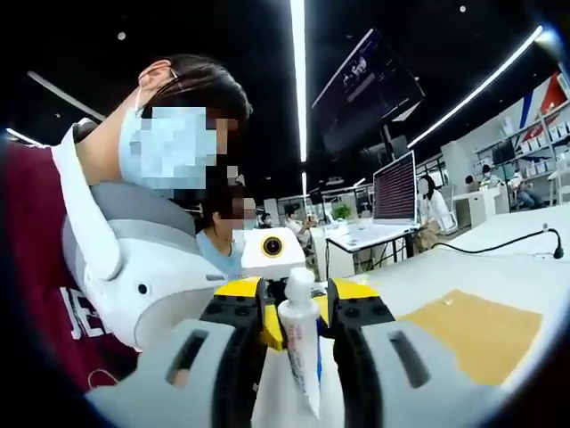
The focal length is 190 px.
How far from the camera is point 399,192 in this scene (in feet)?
1.988

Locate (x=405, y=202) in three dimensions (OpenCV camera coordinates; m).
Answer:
(0.390, 0.008, 0.564)

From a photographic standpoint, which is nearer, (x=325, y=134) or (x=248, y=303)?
(x=248, y=303)

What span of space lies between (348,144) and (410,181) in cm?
36.2

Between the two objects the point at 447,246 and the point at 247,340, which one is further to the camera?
the point at 447,246

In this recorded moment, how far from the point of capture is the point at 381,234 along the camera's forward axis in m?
0.663

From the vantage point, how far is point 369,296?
79 millimetres

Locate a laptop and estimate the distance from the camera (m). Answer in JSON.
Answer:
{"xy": [394, 187], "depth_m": 0.634}

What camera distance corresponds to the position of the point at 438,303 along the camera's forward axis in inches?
8.96

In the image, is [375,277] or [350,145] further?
[350,145]

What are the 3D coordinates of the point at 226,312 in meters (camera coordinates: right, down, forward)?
(-0.030, 0.051, 0.072)

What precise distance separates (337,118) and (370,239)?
574 millimetres

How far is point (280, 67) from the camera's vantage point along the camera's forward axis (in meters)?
2.062

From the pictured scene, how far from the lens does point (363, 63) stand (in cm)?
56.8

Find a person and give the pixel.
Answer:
[53, 267]

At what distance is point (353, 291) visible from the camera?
86 millimetres

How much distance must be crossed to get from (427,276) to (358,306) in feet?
1.726

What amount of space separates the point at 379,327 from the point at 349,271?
8.616 ft

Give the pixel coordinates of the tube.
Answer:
(303, 353)

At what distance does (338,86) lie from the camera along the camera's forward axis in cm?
74.6

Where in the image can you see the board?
[468, 332]
